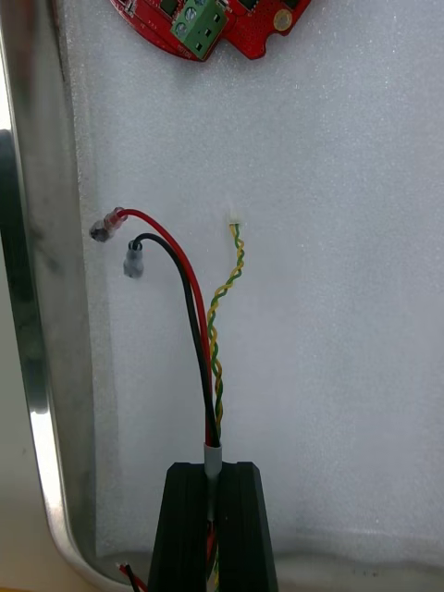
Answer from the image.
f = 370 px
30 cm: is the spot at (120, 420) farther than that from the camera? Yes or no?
no
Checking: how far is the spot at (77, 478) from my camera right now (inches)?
approx. 6.3 in
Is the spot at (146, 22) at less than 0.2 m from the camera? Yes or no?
yes
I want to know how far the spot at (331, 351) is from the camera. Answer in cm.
approx. 14.9 cm
